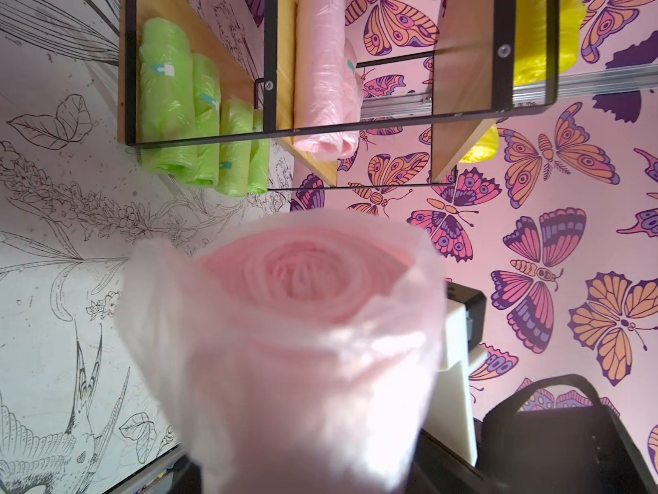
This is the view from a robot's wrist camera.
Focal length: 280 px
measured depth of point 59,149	0.214 meters
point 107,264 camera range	0.258 meters
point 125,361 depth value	0.282 meters
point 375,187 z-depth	0.782 meters
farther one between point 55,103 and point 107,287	point 107,287
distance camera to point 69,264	0.225 meters
